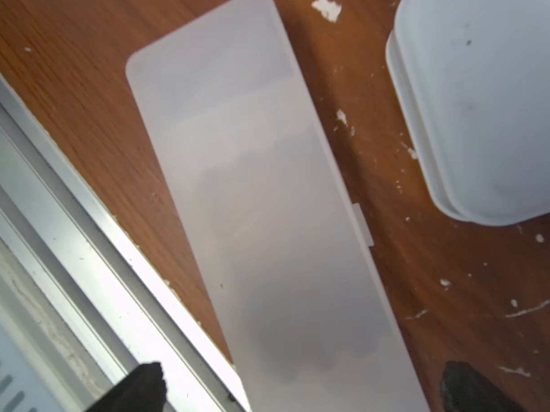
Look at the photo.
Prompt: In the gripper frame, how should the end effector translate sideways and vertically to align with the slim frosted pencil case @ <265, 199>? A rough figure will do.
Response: Move 1 cm to the left and 3 cm up.

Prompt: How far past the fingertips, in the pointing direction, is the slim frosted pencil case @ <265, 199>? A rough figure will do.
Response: I'd say 6 cm.

